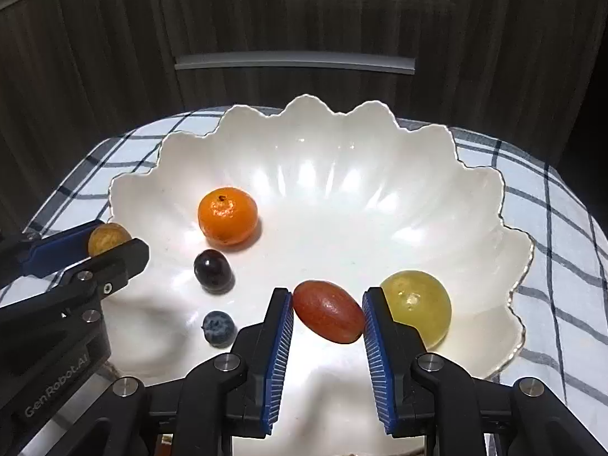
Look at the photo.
Turned upside down by a half turn, would the image show the dark round fruit located at (212, 269) in its left half?

no

Of left or right, which half of the picture lacks the dark round fruit located at (212, 269)?

right

